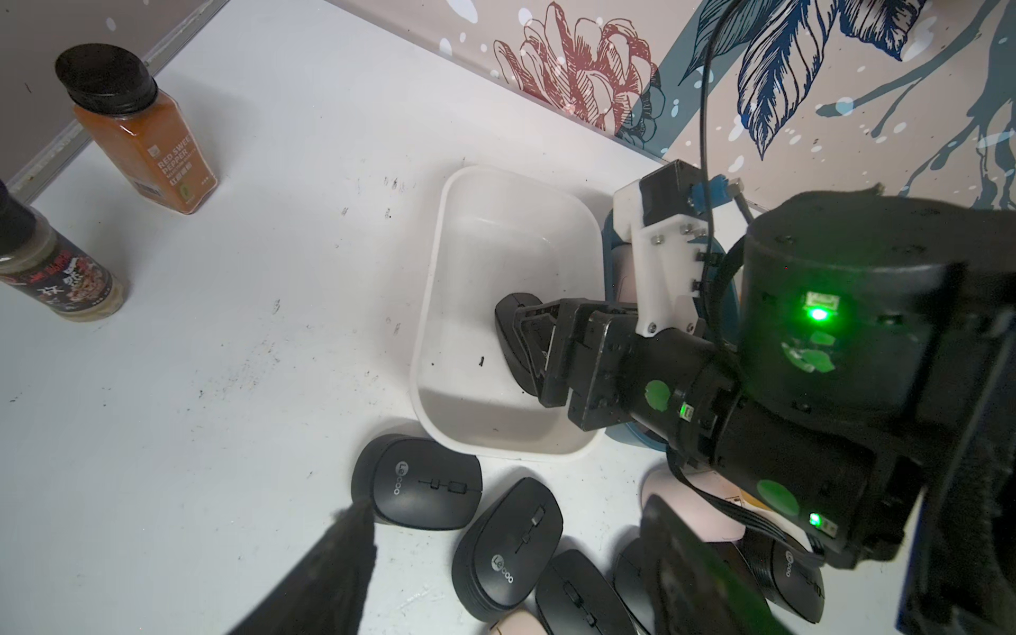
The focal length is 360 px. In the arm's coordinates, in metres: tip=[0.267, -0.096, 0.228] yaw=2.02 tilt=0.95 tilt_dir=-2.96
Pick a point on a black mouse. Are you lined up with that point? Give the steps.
Black mouse: pixel (421, 483)
Where the gripper would land if lowered vertically: (414, 497)
Gap right in the image ≈ 0.004 m
Gap up in the image ≈ 0.008 m
Image right, in the arm's axes = (cos(yaw), sin(yaw)) = (cos(2.02), sin(2.02)) = (-0.434, 0.901)
Image up, in the arm's axes = (-sin(yaw), cos(yaw)) = (-0.901, -0.434)
Move = gap right * image right + gap up * image up = 0.004 * (-0.434, 0.901) + 0.008 * (-0.901, -0.434) = (-0.009, 0.000) m
New position = tip + move = (0.267, -0.096) + (-0.009, 0.000) = (0.258, -0.096) m
Length of the move = sqrt((-0.009)^2 + 0.000^2) = 0.009 m
Lined up (within 0.02 m)? 0.009 < 0.02, so yes
